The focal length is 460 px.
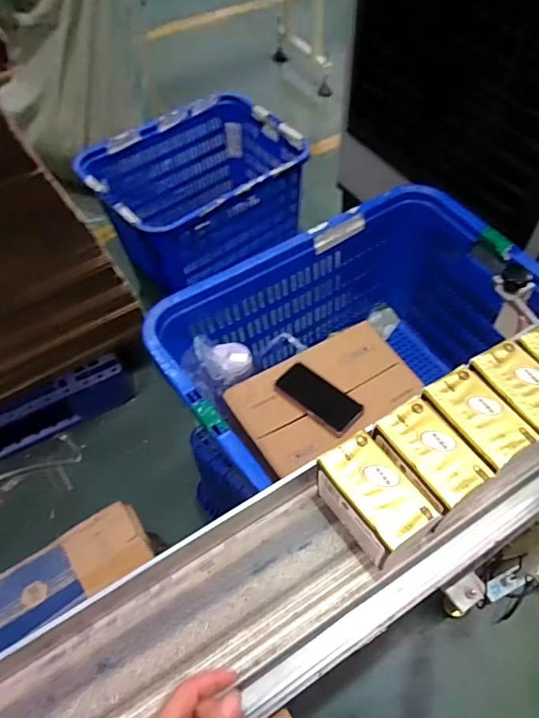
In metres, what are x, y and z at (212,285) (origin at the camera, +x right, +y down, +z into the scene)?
(-0.095, -0.122, 0.910)

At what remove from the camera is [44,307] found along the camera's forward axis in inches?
55.61

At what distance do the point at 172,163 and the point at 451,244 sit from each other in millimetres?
1393

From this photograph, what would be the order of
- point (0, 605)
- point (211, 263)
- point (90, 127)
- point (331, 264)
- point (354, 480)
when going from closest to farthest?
point (354, 480)
point (0, 605)
point (331, 264)
point (211, 263)
point (90, 127)

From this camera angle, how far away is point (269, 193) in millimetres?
1853

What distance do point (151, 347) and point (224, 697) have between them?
649 millimetres

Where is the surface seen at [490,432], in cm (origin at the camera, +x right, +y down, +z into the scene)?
(23.2, 7.7, 44.8)

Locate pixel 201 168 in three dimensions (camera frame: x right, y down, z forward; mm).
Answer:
(-251, -753, 2198)

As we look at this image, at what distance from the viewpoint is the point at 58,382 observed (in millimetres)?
1525

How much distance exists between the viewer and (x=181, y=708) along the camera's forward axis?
29.2 centimetres

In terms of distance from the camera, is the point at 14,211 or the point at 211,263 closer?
the point at 14,211

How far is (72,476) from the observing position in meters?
1.500

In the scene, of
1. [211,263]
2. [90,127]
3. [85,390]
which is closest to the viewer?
[85,390]

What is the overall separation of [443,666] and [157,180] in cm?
203.1

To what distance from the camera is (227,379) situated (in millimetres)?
898

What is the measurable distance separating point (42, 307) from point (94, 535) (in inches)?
30.46

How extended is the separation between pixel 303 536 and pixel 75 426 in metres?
1.283

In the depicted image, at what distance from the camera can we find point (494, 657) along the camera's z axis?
41.32 inches

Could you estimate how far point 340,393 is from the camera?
842 mm

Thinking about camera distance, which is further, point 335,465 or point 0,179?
point 0,179

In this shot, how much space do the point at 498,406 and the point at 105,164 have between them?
180.3 centimetres

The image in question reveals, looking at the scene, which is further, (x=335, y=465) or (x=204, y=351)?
(x=204, y=351)

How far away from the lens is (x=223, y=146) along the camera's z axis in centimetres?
217.7
